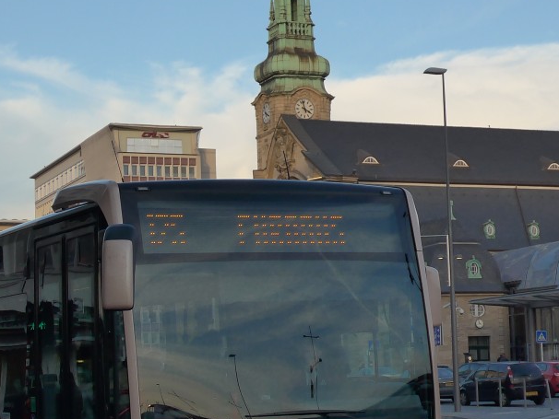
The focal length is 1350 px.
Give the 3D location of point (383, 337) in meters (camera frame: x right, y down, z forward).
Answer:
(0.70, 0.87, 9.13)

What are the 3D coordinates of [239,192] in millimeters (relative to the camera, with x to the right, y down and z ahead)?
(-274, -119, 9218)

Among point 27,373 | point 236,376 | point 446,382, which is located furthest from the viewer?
point 446,382

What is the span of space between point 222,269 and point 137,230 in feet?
2.01

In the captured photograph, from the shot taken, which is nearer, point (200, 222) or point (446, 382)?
point (200, 222)

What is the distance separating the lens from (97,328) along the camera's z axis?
28.9ft

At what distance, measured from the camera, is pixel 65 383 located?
931 cm

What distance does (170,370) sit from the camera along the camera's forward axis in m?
8.48

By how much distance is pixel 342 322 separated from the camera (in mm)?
9020

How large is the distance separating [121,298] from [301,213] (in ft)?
5.74

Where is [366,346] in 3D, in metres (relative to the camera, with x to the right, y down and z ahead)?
(0.58, 0.92, 9.02)

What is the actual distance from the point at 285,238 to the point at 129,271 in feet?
4.59

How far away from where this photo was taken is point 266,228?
9117 millimetres

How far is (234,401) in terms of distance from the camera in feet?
28.0

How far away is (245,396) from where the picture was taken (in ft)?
28.1

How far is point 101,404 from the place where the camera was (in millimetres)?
8643

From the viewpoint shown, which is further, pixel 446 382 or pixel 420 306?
pixel 446 382

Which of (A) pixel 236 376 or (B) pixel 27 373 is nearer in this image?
(A) pixel 236 376

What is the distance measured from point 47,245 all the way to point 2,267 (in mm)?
1185

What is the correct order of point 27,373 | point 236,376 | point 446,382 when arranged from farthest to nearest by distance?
point 446,382
point 27,373
point 236,376

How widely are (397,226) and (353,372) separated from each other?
1.22 metres

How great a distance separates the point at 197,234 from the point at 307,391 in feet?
4.14

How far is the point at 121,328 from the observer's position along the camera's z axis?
850 centimetres
